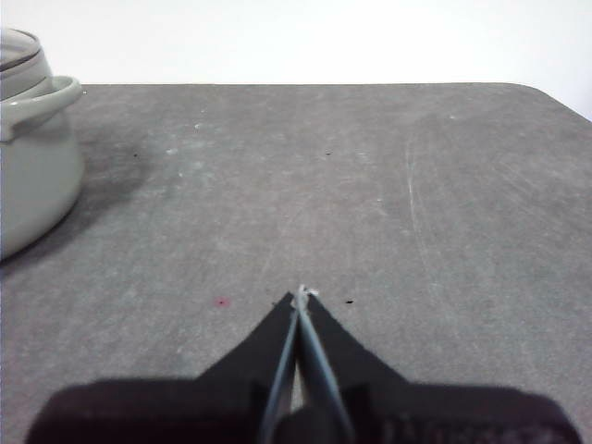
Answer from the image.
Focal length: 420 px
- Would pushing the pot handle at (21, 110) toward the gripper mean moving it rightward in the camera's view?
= yes
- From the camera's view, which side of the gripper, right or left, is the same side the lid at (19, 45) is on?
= left
